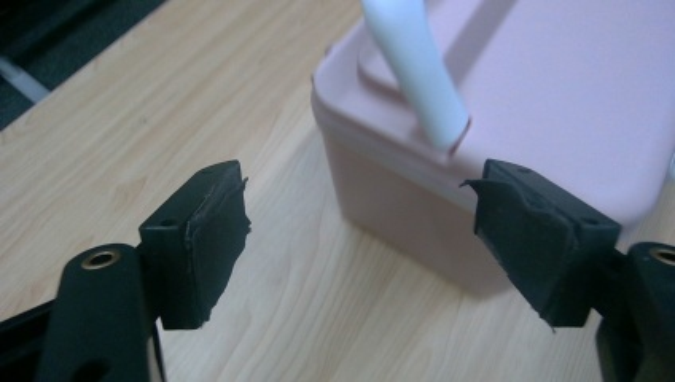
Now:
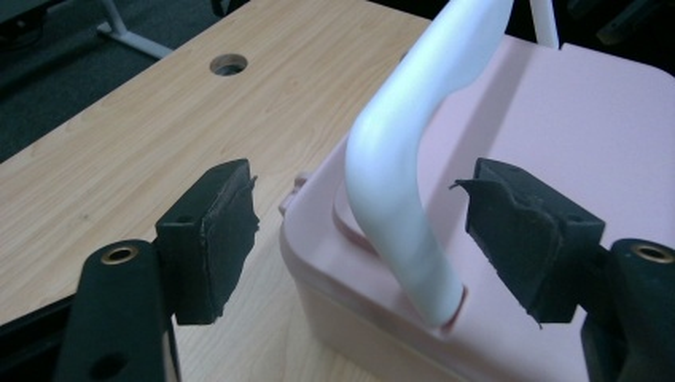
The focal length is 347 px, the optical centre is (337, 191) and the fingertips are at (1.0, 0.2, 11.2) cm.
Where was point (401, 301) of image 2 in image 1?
[415, 133]
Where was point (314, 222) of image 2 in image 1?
[341, 78]
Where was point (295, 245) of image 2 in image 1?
[324, 96]
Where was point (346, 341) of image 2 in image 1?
[371, 208]
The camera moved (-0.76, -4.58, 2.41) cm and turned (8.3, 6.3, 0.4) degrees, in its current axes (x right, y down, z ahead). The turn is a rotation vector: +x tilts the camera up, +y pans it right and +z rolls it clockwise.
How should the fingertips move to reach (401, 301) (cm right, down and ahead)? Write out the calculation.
Match in image 1: (415, 133)
Lens distortion: small
With the camera's turn undone = (415, 133) rotated by (-8.3, -6.3, -0.4) degrees = (375, 184)
Parallax in y = 184 - 301 = -117 px
Pixels from centre = 184 - 191 = -7 px
Depth = (focal length * move down - pixels from centre * move ahead) / parallax = (347 * (-4.58) - (-7) * 2.41) / (-117) = (-1589.26 - (-16.87)) / (-117) = -1572.39 / (-117) = 13.4 cm
Right of the camera = (x - centre x) * depth / focal length = (401 - 337) * 13.4 / 347 = 2.5 cm
Down from the camera = (y - centre y) * depth / focal length = (301 - 191) * 13.4 / 347 = 4.2 cm
Offset = (right, down, depth) - fingertips = (2.5, 4.2, 13.4) - (1.0, 0.2, 11.2) = (1.5, 4.0, 2.2) cm
Would closing now pinch that exact spot? no
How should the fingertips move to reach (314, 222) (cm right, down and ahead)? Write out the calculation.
Match in image 1: (341, 78)
Lens distortion: small
With the camera's turn undone = (341, 78) rotated by (-8.3, -6.3, -0.4) degrees = (303, 131)
Parallax in y = 131 - 222 = -91 px
Pixels from centre = 131 - 191 = -60 px
Depth = (focal length * move down - pixels from centre * move ahead) / parallax = (347 * (-4.58) - (-60) * 2.41) / (-91) = (-1589.26 - (-144.6)) / (-91) = -1444.66 / (-91) = 15.9 cm
Right of the camera = (x - centre x) * depth / focal length = (314 - 337) * 15.9 / 347 = -1.1 cm
Down from the camera = (y - centre y) * depth / focal length = (222 - 191) * 15.9 / 347 = 1.4 cm
Offset = (right, down, depth) - fingertips = (-1.1, 1.4, 15.9) - (1.0, 0.2, 11.2) = (-2.1, 1.2, 4.7) cm
Would closing now pinch that exact spot? no
